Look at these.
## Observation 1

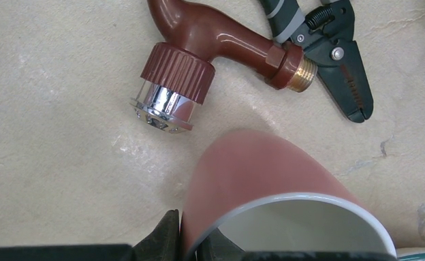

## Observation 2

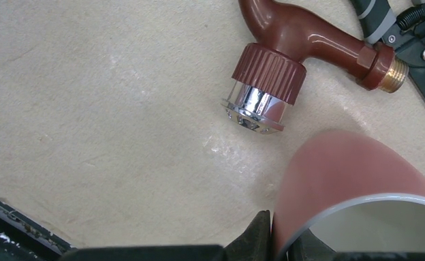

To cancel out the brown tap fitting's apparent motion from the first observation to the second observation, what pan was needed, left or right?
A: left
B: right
B
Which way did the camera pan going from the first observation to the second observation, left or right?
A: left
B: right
A
